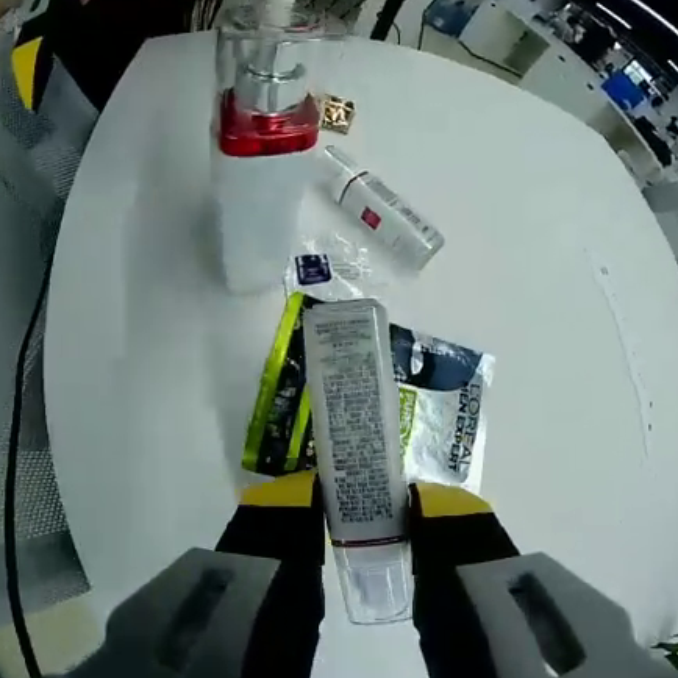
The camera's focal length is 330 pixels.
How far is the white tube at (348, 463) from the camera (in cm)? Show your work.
Actual size ≈ 2.6 cm
Opposite edges: (319, 467), (400, 456)
Apparent size = √((400 - 319)² + (467 - 456)²) = 82 px
Distance from the camera = focal length · actual size / apparent size = 330 · 2.6 / 82 = 10.5 cm
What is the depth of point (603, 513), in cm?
24.5
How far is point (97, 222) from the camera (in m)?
0.177
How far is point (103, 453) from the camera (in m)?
0.139
